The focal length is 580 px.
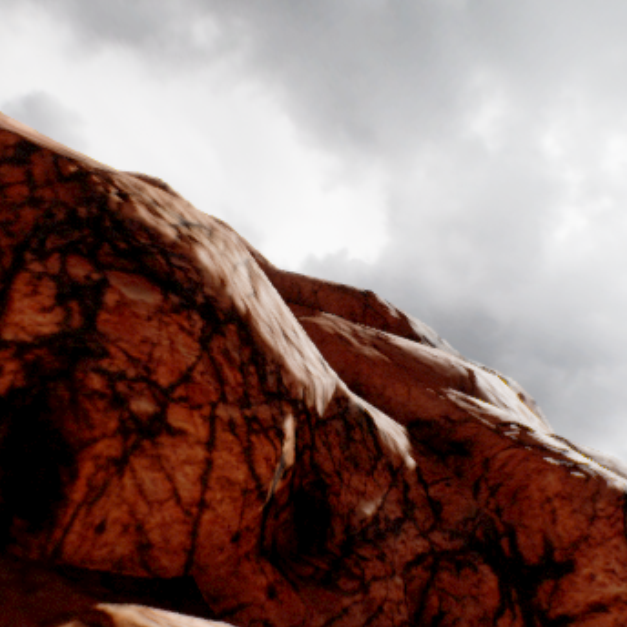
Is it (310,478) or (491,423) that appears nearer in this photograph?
(310,478)

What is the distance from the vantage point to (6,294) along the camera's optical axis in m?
7.83

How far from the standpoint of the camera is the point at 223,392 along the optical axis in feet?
31.0

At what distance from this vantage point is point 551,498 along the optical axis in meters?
13.4

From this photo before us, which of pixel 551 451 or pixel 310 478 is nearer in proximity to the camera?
pixel 310 478

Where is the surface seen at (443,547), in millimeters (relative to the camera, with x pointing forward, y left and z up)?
(12833, -2890, -5161)

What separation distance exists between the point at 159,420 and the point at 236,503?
6.37ft

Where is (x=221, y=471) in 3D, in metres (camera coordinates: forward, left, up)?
(9.13, 1.41, -2.45)

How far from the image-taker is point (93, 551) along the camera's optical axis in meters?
8.06

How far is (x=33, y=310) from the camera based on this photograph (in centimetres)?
789

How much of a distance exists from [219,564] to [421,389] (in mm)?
10062

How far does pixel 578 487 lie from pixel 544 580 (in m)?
2.26

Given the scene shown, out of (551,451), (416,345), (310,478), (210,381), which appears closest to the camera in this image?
(210,381)

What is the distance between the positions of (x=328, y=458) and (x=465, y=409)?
22.2ft

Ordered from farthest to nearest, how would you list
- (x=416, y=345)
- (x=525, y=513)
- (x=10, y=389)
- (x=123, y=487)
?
1. (x=416, y=345)
2. (x=525, y=513)
3. (x=123, y=487)
4. (x=10, y=389)

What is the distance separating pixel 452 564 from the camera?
1273 cm

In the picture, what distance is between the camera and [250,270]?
12.3 m

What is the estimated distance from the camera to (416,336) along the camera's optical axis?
79.9 feet

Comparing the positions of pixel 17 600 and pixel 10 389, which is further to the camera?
pixel 10 389

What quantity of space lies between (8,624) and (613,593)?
1159cm

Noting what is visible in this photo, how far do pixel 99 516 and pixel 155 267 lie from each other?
3.72 meters

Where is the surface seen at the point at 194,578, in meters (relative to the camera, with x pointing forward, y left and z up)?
(8.97, 1.79, -4.03)

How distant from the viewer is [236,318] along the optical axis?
10.1 m
